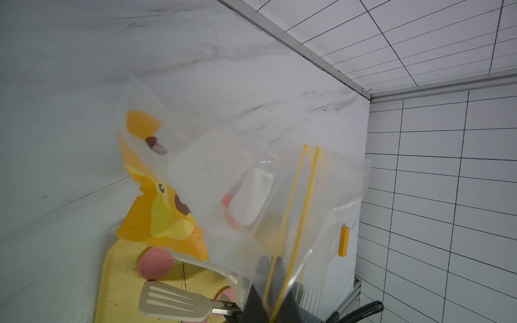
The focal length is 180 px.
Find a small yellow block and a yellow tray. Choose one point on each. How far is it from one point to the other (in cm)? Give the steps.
Small yellow block: pixel (345, 230), depth ~ 61.5 cm
Yellow tray: pixel (121, 285), depth ~ 22.0 cm
Offset across the image ~ 44.9 cm
Depth offset = 61.5 - 22.0 = 39.5 cm
Total distance = sqrt(offset across the image**2 + depth offset**2) = sqrt(44.9**2 + 39.5**2) = 59.8 cm
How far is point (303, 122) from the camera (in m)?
0.437
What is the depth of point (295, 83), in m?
0.408
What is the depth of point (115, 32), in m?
0.201
